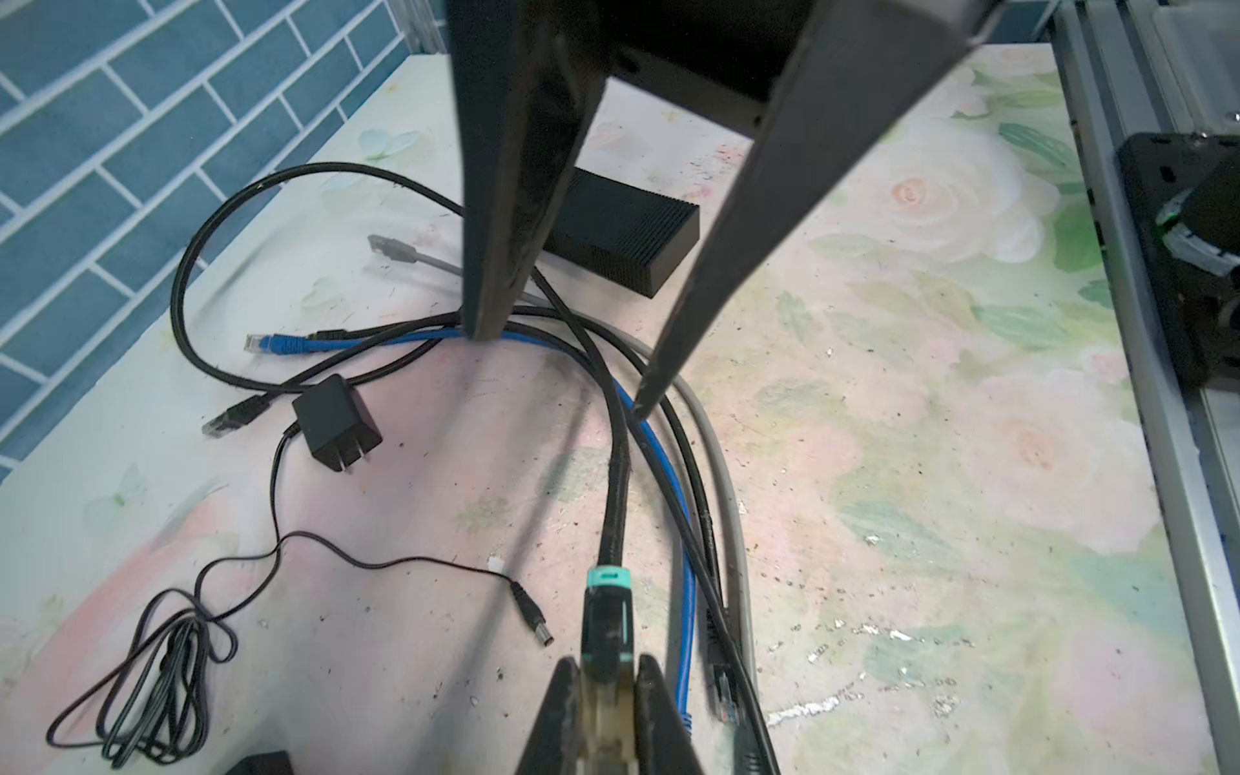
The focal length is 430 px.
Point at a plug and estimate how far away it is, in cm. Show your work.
Position in the image: (333, 415)
Endpoints: (313, 385), (355, 460)
Size in the image = sqrt((355 - 313)^2 + (460 - 385)^2) = 86 px
Actual size ≈ 5.6 cm
Distance = focal length * actual size / size in the image = 430 * 5.6 / 86 = 28.0 cm
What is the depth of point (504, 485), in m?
0.264
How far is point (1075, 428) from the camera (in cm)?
23.0
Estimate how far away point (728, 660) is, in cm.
19.1
